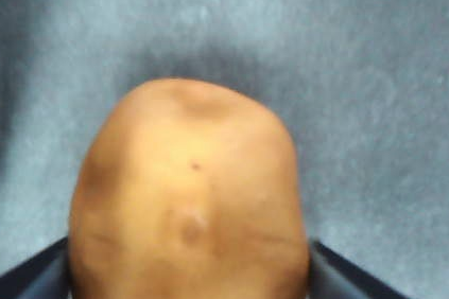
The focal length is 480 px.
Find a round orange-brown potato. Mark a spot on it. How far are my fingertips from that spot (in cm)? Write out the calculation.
Where the fingertips would meet: at (194, 249), depth ~ 13.4 cm
Round orange-brown potato: at (190, 253), depth ~ 9.7 cm
Ahead = object depth - fingertip depth = 9.7 - 13.4 = -3.7 cm
Right of the fingertips ~ -0.1 cm
Down from the fingertips ~ -0.6 cm
Total distance = sqrt(ahead**2 + right**2 + down**2) = sqrt((-3.7)**2 + (-0.1)**2 + (-0.6)**2) = 3.7 cm
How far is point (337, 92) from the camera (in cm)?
15.9
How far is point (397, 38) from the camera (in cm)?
15.6
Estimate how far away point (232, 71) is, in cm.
16.4
